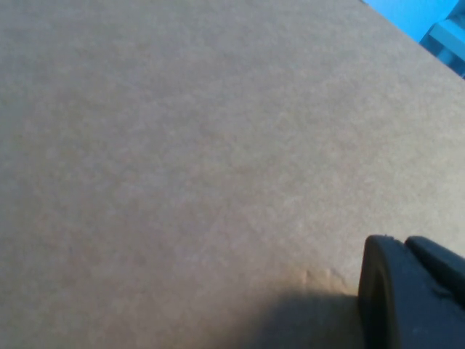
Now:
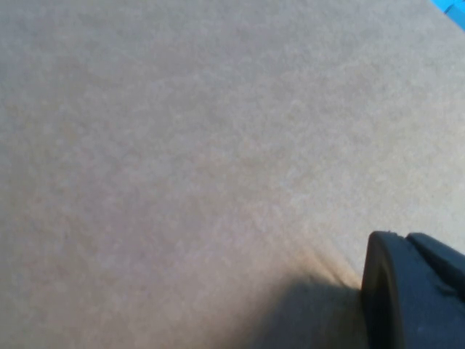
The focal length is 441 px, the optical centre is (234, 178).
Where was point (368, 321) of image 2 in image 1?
on the gripper
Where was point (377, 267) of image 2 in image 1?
on the gripper
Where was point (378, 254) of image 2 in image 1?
on the gripper
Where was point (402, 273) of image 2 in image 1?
on the gripper
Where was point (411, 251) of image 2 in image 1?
on the gripper
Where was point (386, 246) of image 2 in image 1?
on the gripper
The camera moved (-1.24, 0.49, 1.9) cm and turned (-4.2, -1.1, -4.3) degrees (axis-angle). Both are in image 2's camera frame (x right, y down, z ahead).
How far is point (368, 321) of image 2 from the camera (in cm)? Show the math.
Match in image 1: it moves with the camera, so can't triangulate
Estimated depth ~ 11.0 cm
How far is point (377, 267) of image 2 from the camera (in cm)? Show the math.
Match in image 1: it moves with the camera, so can't triangulate
Estimated depth ~ 10.4 cm
